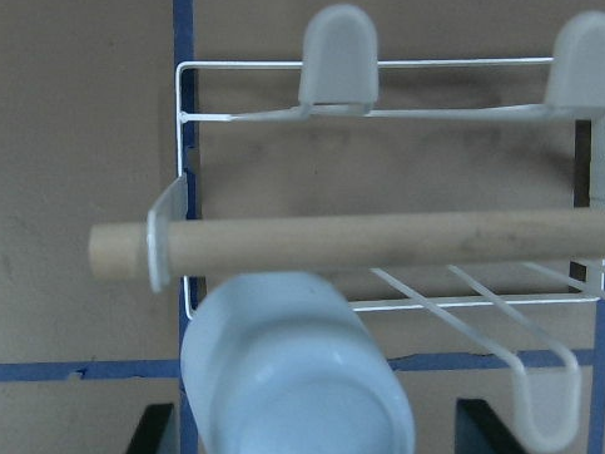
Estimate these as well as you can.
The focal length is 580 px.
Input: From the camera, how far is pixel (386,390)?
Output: 16.8 cm
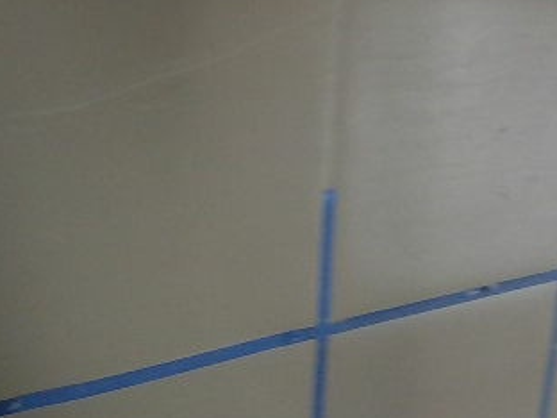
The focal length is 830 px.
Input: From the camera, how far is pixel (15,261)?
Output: 44.1 cm
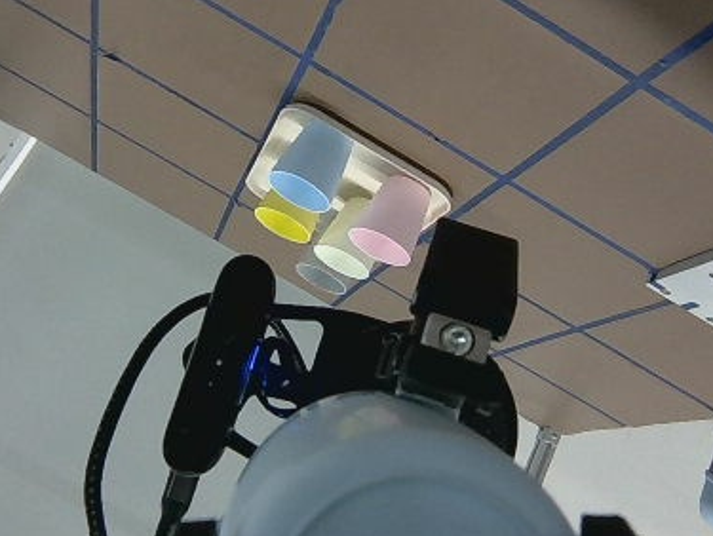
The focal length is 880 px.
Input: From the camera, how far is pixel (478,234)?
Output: 26.5 cm
